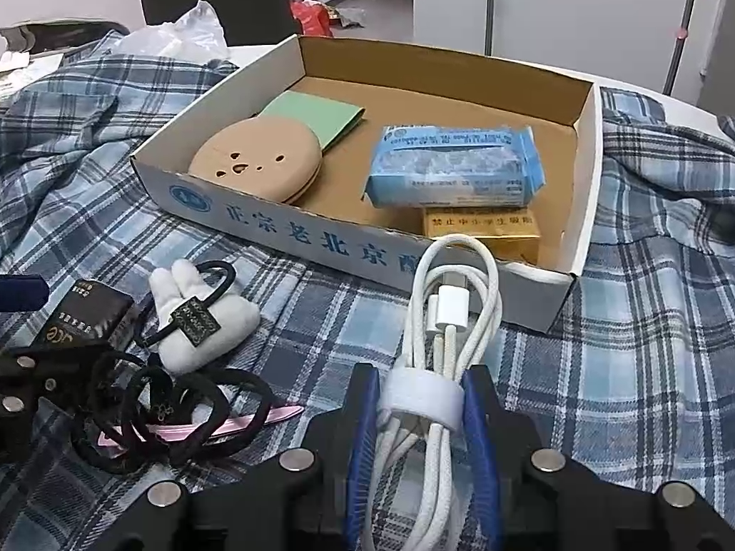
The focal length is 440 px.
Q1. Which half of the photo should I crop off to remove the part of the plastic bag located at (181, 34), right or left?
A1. Left

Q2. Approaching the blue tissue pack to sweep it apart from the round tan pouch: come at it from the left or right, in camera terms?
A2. Left

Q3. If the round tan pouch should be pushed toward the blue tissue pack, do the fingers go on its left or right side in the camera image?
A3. Left

